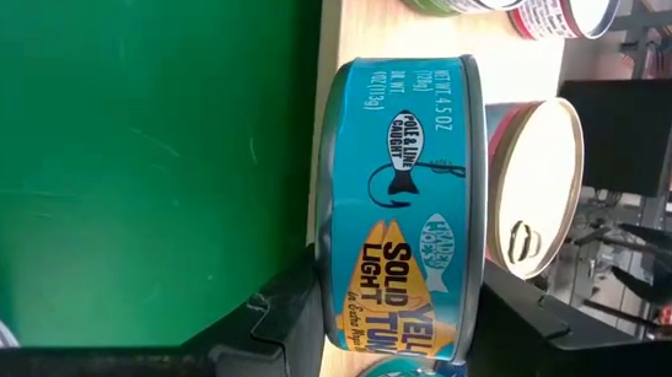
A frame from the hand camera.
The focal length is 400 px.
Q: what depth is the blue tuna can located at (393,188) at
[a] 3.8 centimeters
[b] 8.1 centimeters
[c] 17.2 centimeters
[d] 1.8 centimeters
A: b
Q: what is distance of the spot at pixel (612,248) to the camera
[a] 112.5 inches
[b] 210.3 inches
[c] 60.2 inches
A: a
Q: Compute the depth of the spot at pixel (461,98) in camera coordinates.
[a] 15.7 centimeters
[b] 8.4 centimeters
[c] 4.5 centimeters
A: b
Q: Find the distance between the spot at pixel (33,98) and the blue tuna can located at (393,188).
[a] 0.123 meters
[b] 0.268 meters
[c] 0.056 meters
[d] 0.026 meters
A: a
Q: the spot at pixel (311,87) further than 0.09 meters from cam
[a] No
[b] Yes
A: b
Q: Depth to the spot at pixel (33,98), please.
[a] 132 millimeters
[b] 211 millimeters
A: a
